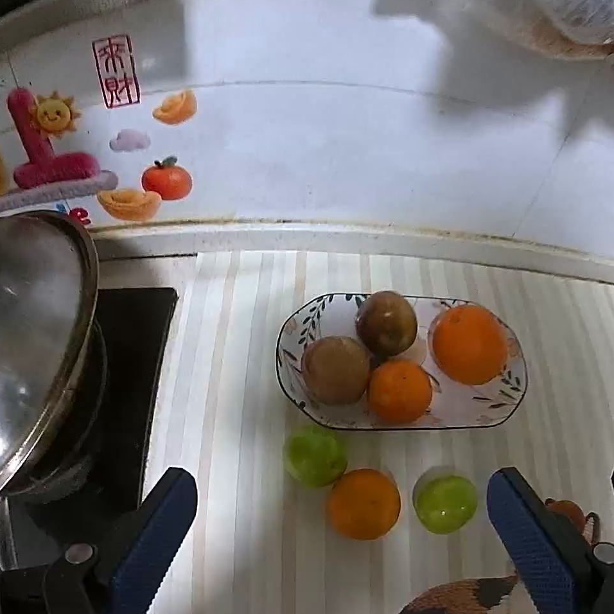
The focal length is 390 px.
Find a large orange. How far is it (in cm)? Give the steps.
Location: (468, 342)
Edge pixels: (438, 314), (500, 376)
Size in pixels = sqrt((500 - 438)^2 + (376 - 314)^2) = 88 px
Physical size ≈ 9.0 cm
Distance from the camera = focal length * physical size / size in pixels = 390 * 9.0 / 88 = 39.9 cm
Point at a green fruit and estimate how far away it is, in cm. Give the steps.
Location: (314, 456)
Edge pixels: (284, 457), (347, 457)
Size in pixels = 347 - 284 = 63 px
Physical size ≈ 5.5 cm
Distance from the camera = focal length * physical size / size in pixels = 390 * 5.5 / 63 = 34.0 cm
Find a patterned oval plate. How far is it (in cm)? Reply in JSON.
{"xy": [503, 403], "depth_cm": 40.2}
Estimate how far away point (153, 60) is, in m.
0.254
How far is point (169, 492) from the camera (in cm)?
9.5
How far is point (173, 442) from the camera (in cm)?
36.9
